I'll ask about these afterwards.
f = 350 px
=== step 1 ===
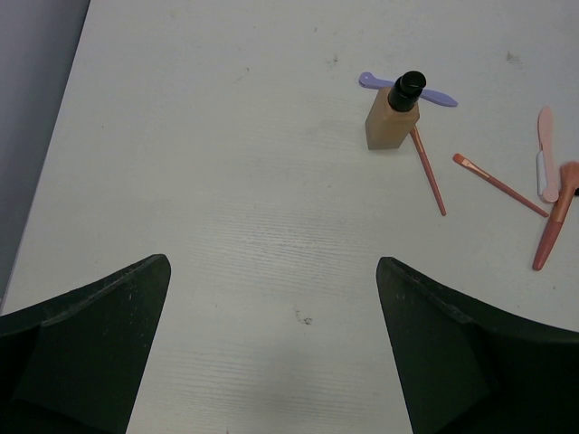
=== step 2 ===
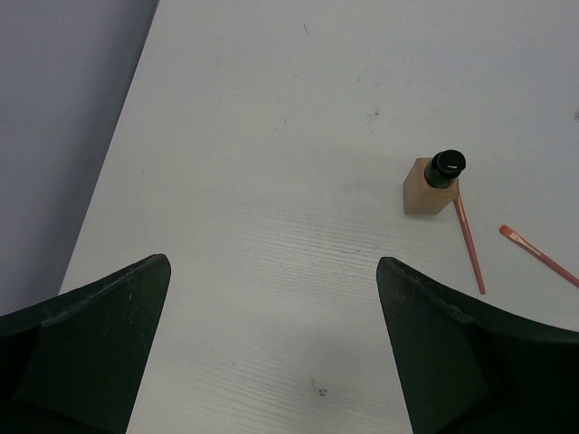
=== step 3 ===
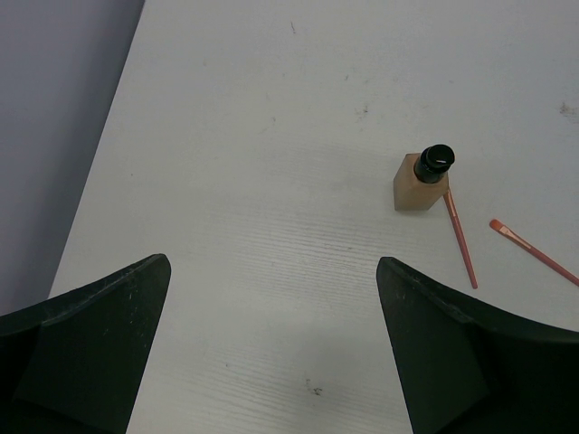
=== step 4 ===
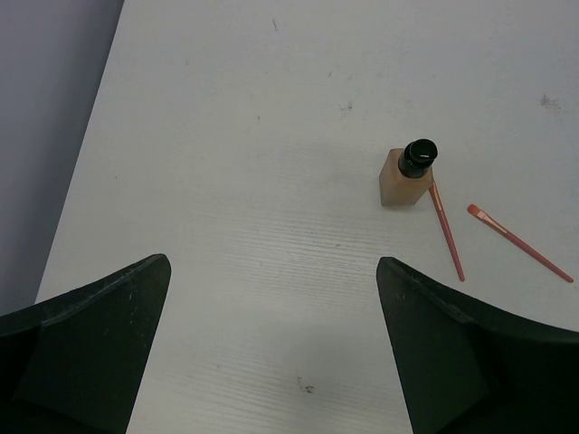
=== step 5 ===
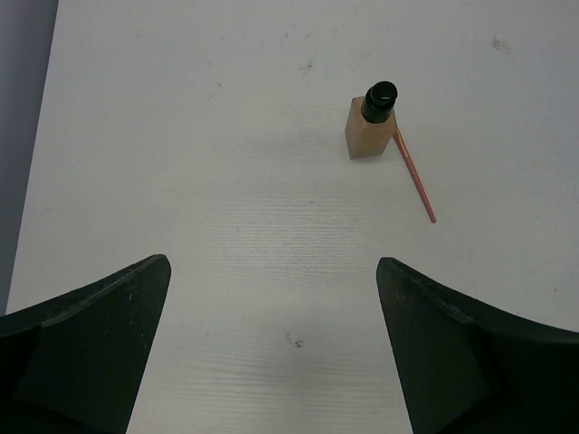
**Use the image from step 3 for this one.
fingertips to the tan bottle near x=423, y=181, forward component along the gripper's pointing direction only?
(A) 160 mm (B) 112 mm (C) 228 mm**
B

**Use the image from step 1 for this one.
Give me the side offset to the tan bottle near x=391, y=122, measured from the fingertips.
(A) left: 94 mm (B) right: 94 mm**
B

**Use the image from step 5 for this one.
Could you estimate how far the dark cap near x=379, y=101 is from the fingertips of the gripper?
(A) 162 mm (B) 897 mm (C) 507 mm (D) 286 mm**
A

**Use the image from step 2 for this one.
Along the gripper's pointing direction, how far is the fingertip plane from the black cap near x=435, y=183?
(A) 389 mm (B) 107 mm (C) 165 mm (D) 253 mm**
B

